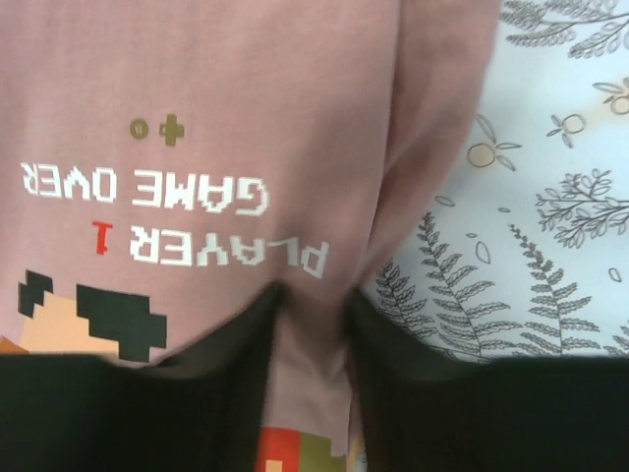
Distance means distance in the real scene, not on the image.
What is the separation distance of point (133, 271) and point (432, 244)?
0.112 metres

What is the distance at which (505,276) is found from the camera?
5.25 inches

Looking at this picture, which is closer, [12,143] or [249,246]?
[249,246]

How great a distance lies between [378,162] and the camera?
0.394 feet

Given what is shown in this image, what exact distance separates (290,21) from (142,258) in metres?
0.097

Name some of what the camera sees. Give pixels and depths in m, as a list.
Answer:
- pink cloth (313, 374): 0.143 m

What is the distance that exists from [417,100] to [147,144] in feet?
0.306

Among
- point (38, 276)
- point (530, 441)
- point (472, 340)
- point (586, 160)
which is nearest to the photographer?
point (530, 441)

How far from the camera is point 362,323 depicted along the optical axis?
0.100 meters

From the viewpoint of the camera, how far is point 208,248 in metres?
0.136

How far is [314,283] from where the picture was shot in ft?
0.432

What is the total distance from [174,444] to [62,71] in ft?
0.506

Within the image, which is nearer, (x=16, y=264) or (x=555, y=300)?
(x=555, y=300)

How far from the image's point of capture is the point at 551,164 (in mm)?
122

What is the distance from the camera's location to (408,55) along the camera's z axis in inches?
4.56

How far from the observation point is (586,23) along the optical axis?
0.112 meters

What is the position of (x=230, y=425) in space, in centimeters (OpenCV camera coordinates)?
(-1.3, 2.9, 6.1)

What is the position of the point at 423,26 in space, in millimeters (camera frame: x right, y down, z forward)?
(32, -64, 115)
